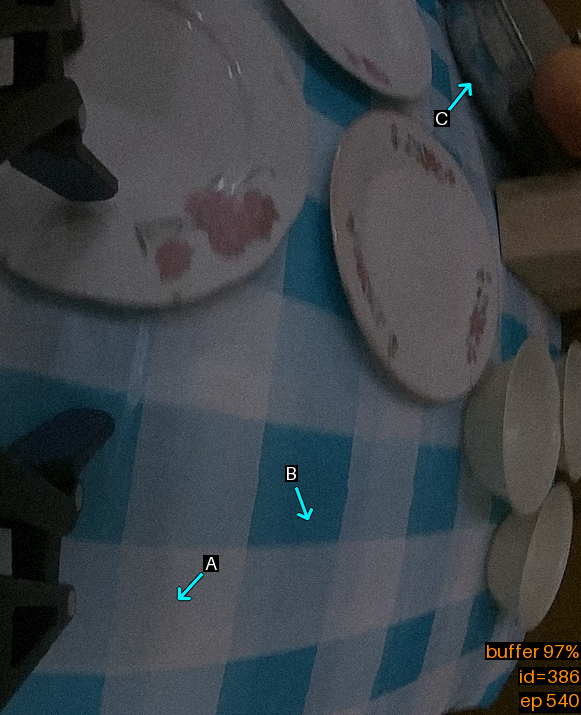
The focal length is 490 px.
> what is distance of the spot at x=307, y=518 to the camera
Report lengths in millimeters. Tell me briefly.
Approximately 225mm.
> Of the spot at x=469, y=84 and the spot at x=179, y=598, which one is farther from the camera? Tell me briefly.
The spot at x=469, y=84, it's more distant.
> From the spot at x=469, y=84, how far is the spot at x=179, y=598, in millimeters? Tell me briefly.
Looks like 458mm.
